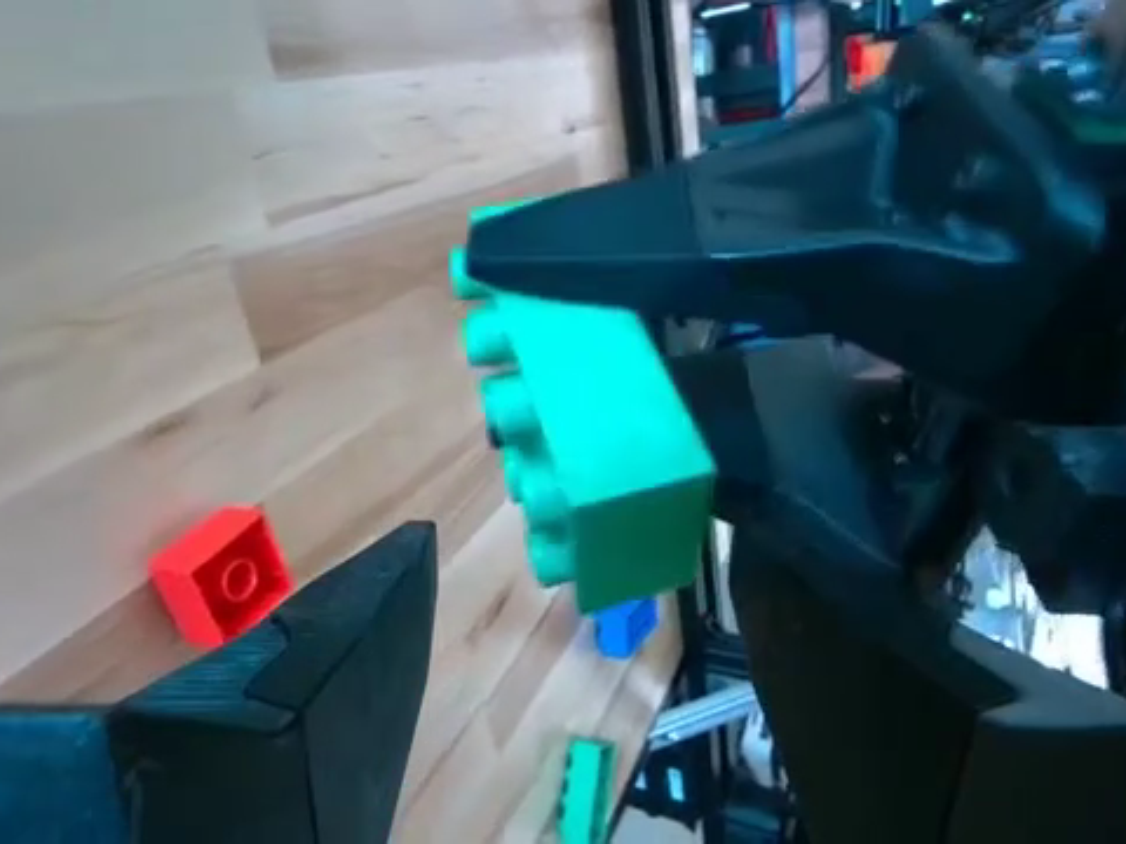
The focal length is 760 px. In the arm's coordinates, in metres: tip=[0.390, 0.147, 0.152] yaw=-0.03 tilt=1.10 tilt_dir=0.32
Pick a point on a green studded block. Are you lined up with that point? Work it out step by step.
Green studded block: pixel (608, 470)
Spot straight below the gripper: (598, 561)
Offset right in the image ≈ -0.003 m
Offset up in the image ≈ 0.014 m
Image right, in the arm's axes = (cos(yaw), sin(yaw)) = (cos(-0.03), sin(-0.03)) = (1.000, -0.030)
Image up, in the arm's axes = (-sin(yaw), cos(yaw)) = (0.030, 1.000)
Move = offset right · image right + offset up · image up = -0.003 · (1.000, -0.030) + 0.014 · (0.030, 1.000) = (-0.003, 0.014) m
Goal = tip + move = (0.390, 0.147) + (-0.003, 0.014) = (0.387, 0.161) m
Distance to move = √((-0.003)² + 0.014²) = 0.014 m
Lined up (within 0.02 m)? 0.014 < 0.02, so yes
